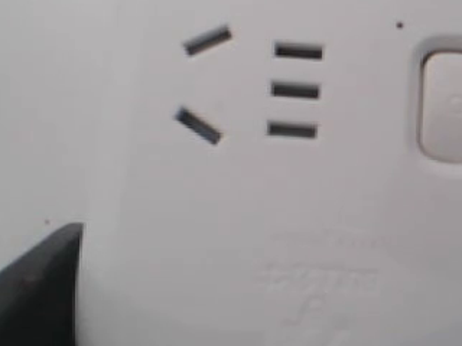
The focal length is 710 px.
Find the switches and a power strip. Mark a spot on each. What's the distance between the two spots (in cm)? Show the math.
Switches: pixel (456, 104), depth ~ 10.9 cm
Power strip: pixel (325, 229), depth ~ 10.4 cm
Gap across the image ~ 2.7 cm
Depth gap = 10.9 - 10.4 = 0.5 cm
Straight-line distance = sqrt(gap across the image**2 + depth gap**2) = sqrt(2.7**2 + 0.5**2) = 2.7 cm
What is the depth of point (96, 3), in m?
0.144
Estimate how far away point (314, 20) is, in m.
0.111
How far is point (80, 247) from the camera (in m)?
0.111
